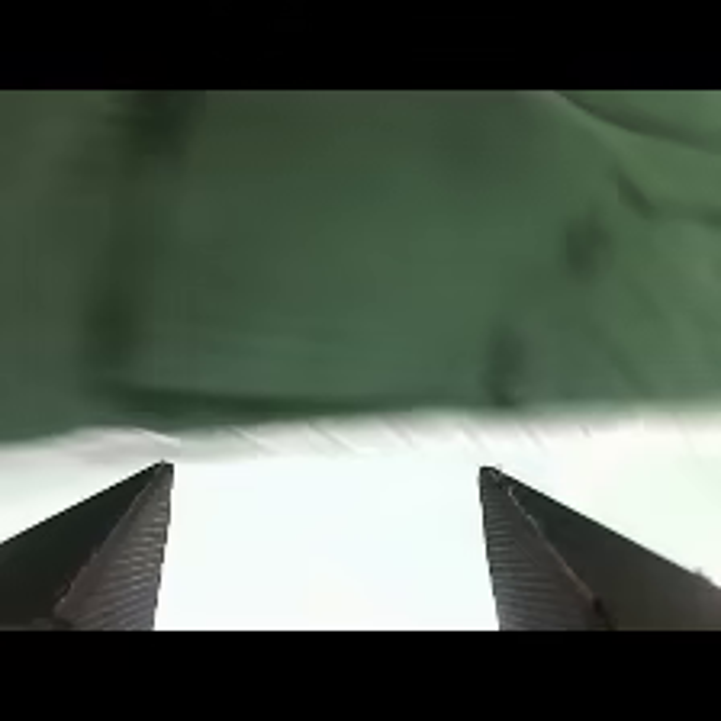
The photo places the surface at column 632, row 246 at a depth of 34.0 cm.
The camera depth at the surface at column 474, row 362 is 31.3 cm.
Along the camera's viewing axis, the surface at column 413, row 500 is 31.4 cm out.
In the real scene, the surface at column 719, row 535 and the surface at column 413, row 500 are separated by 21.2 cm, point to point.
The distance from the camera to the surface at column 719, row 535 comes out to 42.3 cm.
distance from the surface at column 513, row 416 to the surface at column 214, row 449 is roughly 13.4 cm
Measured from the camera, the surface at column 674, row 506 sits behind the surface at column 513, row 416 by 6.7 cm.
